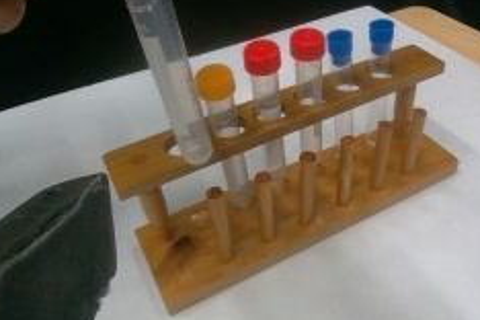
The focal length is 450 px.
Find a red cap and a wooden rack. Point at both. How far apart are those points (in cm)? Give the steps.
Red cap: at (308, 37), depth ≈ 25.7 cm
Wooden rack: at (214, 255), depth ≈ 28.8 cm
Offset across the image ≈ 14.4 cm
Depth offset = 28.8 - 25.7 = 3.1 cm
Distance = √(offset across the image² + depth offset²) = √(14.4² + 3.1²) = 14.7 cm
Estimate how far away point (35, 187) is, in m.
0.365
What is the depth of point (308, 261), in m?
0.299
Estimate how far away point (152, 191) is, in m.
0.261
